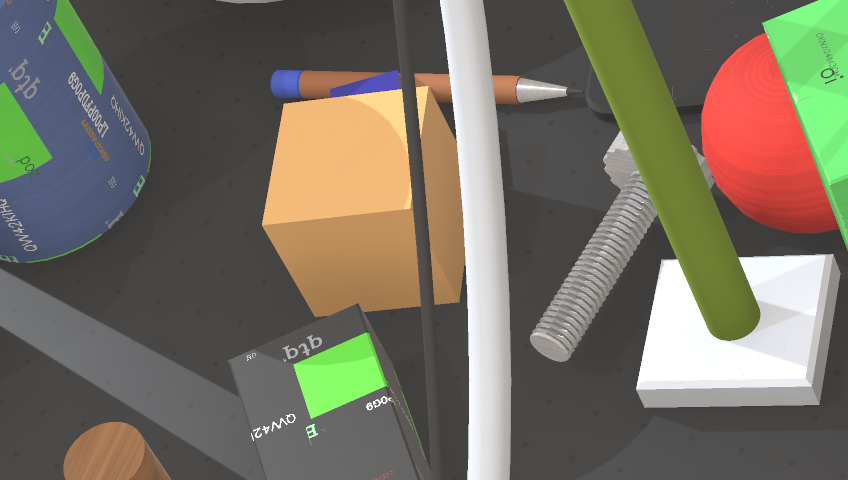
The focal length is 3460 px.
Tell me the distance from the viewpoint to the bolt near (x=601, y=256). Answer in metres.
1.20 m

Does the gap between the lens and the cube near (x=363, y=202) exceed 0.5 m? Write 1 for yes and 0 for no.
1

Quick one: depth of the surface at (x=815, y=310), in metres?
1.17 m

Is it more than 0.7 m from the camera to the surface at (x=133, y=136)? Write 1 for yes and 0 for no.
1

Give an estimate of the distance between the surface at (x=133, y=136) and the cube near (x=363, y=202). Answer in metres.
0.14 m

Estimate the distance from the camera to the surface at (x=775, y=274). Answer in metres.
1.19 m

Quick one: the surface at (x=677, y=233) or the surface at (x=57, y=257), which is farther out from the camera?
The surface at (x=57, y=257)

